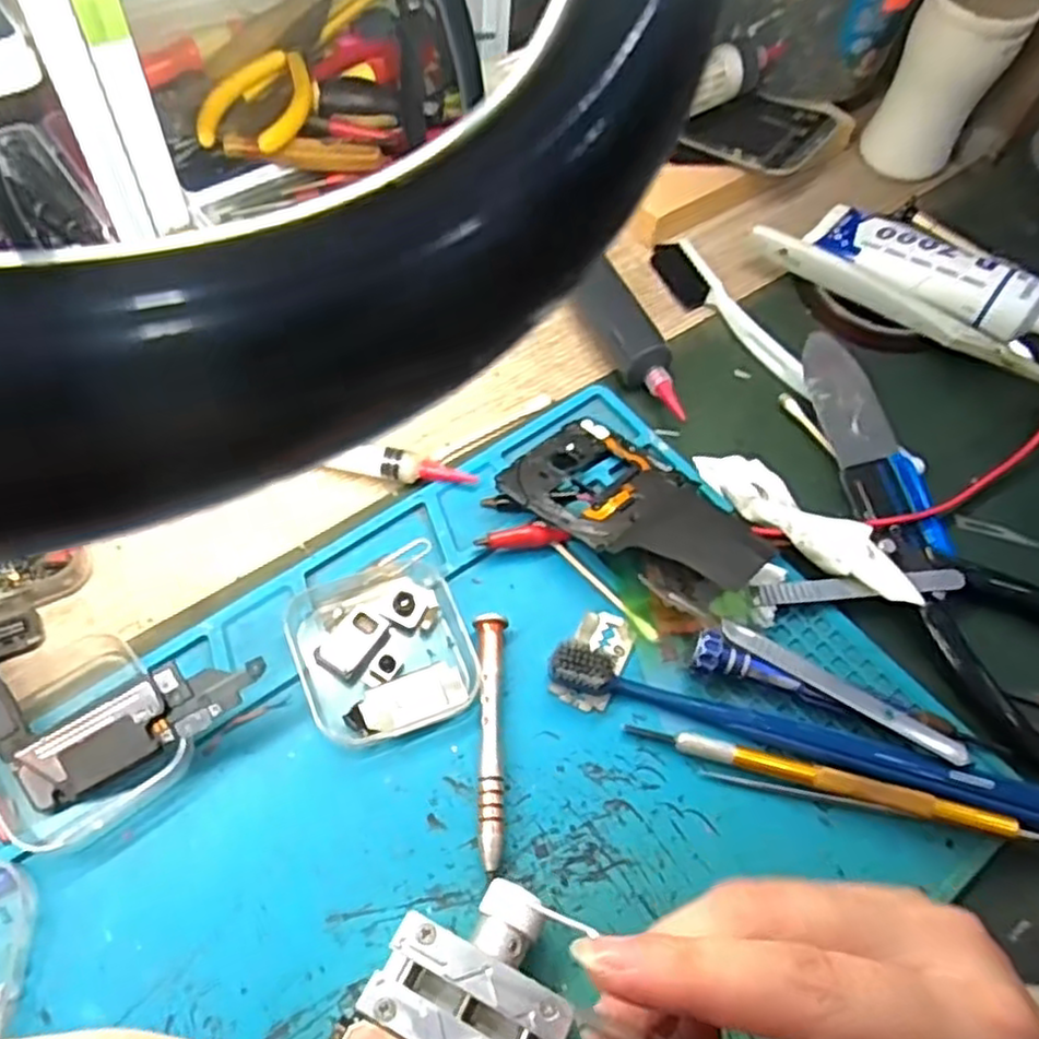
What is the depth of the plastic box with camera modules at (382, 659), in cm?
29.7
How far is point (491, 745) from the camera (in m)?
0.278
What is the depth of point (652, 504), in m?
0.315
